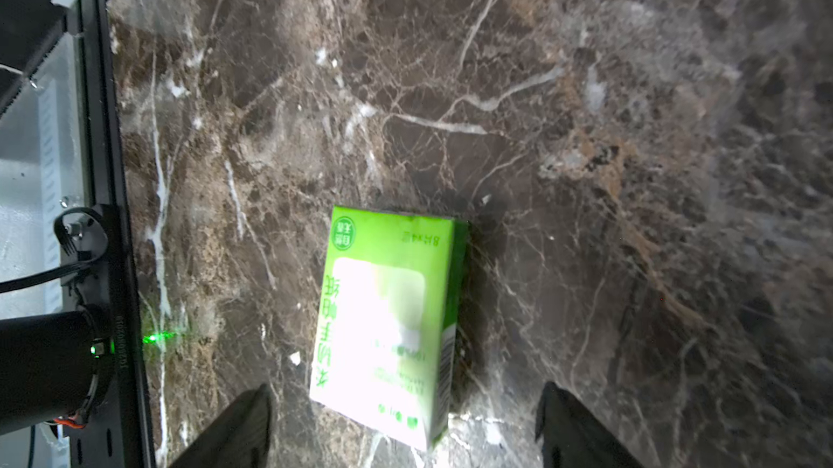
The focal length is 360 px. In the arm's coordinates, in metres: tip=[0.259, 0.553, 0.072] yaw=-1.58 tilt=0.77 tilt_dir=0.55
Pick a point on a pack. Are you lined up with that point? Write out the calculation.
Pack: at (386, 323)
Going straight down, the gripper lands at: (436, 378)
Error right in the picture: about -0.018 m
Error up in the picture: about 0.015 m
Picture right, in the arm's axes = (cos(yaw), sin(yaw)) = (cos(-1.58), sin(-1.58)) = (-0.009, -1.000)
Picture up, in the arm's axes = (-sin(yaw), cos(yaw)) = (1.000, -0.009)
Move = error right * picture right + error up * picture up = -0.018 * (-0.009, -1.000) + 0.015 * (1.000, -0.009) = (0.015, 0.018) m
New position = tip + move = (0.259, 0.553) + (0.015, 0.018) = (0.274, 0.571) m
Distance to move = sqrt(0.015^2 + 0.018^2) = 0.023 m
Lined up (within 0.02 m)? 0.023 >= 0.02, so no
